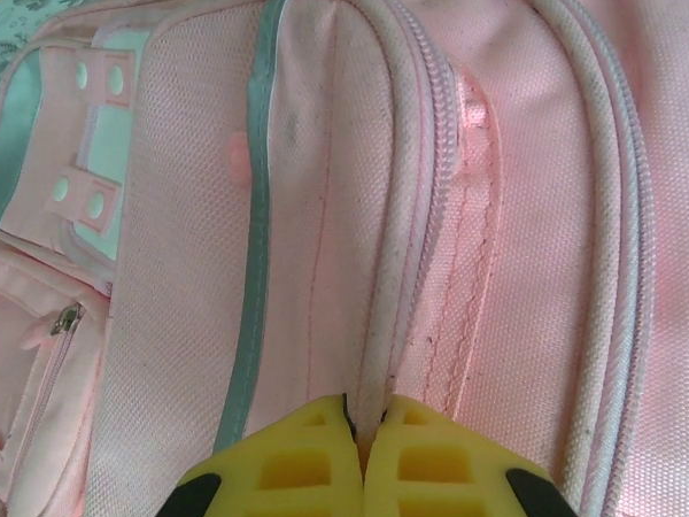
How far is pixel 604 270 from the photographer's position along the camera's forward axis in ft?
0.331

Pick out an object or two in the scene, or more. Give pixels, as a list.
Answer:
- bag [330, 211]

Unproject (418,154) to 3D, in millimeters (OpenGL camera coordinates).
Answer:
(15, 21, -89)

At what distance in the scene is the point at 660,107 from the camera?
111 mm

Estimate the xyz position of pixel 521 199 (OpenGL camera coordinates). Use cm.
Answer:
(4.6, 1.5, -11.4)

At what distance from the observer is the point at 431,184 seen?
0.298 feet

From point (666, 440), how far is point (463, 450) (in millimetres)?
65

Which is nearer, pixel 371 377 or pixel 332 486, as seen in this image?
pixel 332 486

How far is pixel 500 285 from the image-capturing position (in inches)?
4.33

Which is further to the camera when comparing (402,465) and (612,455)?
(612,455)

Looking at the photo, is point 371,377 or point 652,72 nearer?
point 371,377

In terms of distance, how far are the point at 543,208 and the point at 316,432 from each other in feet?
0.258

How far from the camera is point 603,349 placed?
0.324 ft

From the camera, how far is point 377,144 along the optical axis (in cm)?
8.9

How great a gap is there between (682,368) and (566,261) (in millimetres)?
36

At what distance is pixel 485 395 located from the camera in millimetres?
106

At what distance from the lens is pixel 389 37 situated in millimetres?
92
